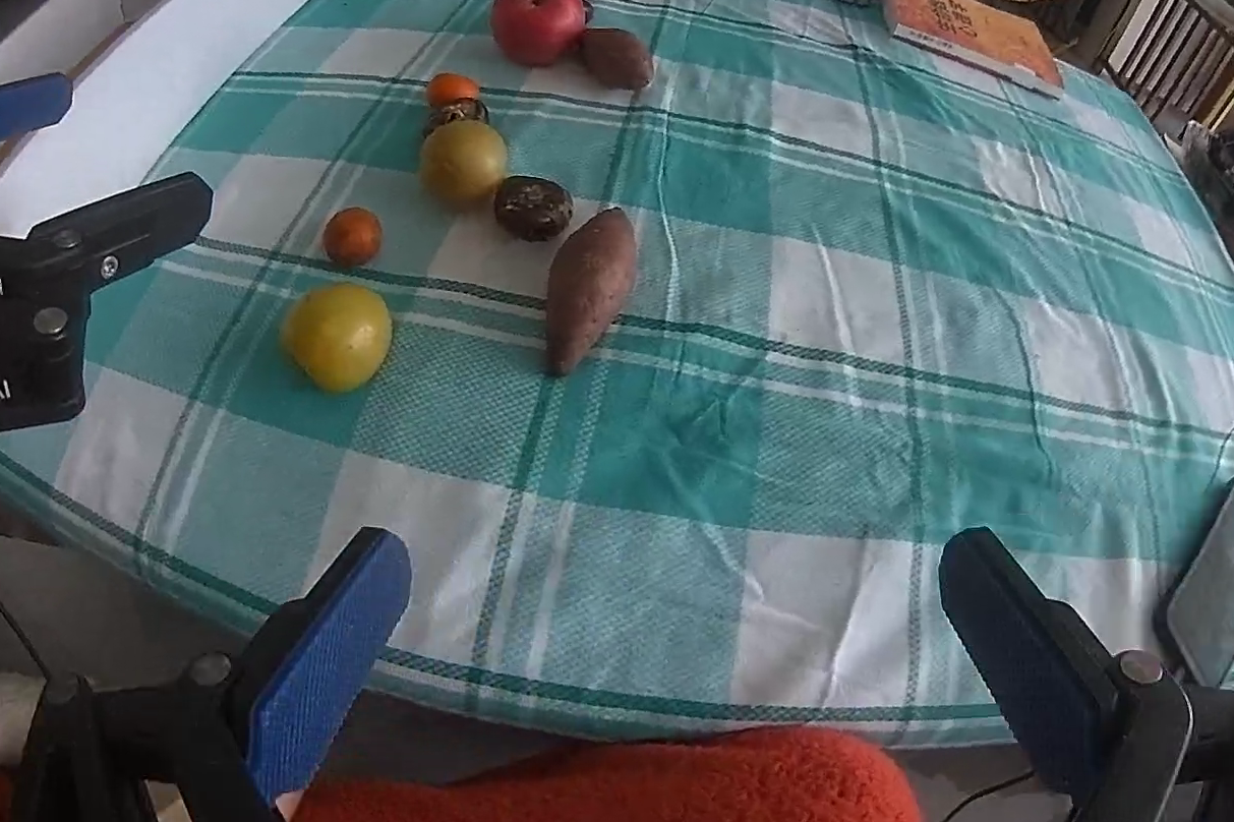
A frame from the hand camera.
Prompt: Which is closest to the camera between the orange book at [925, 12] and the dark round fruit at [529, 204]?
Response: dark round fruit

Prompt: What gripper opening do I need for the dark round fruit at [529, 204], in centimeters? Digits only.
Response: 4.1

